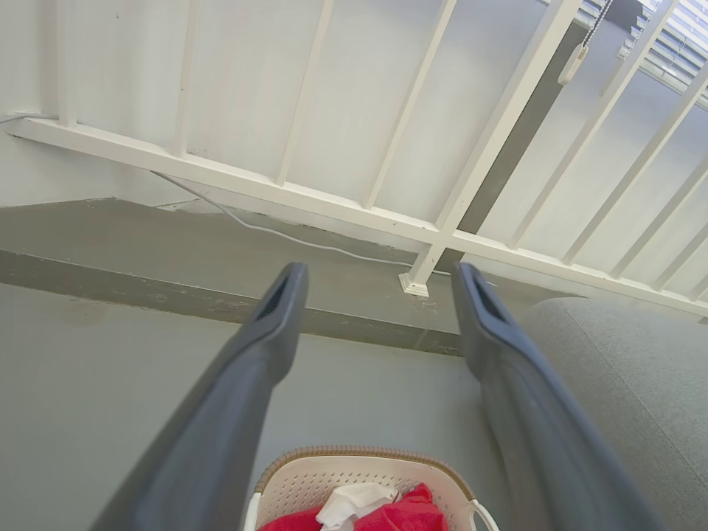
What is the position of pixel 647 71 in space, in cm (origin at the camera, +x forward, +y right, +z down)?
(74.8, 65.9, -43.6)

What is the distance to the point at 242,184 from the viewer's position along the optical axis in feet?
2.286

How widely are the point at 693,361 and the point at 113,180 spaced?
1.123m

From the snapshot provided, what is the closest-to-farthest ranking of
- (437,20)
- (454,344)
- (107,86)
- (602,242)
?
(437,20) → (107,86) → (454,344) → (602,242)

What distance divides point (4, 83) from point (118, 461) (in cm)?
59.8

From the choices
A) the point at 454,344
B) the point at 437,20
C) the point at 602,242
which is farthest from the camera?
the point at 602,242

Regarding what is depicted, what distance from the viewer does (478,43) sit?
2.649 feet

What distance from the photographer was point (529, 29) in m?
0.794

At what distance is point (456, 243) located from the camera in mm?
841

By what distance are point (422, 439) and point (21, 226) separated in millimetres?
825

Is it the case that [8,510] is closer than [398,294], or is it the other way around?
[8,510]

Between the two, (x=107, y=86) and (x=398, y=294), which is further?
(x=398, y=294)

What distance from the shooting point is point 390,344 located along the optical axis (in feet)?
2.704

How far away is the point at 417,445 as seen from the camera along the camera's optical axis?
653 millimetres

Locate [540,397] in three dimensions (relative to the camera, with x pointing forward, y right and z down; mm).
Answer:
(62, 33, 23)

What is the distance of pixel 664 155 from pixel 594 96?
271mm

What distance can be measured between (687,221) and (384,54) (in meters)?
0.998

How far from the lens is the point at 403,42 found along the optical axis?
0.794 metres

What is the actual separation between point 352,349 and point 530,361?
737 mm

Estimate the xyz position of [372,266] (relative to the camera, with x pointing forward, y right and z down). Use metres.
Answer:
(0.949, 0.050, 0.003)

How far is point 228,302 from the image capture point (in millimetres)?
702

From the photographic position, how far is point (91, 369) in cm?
56.6
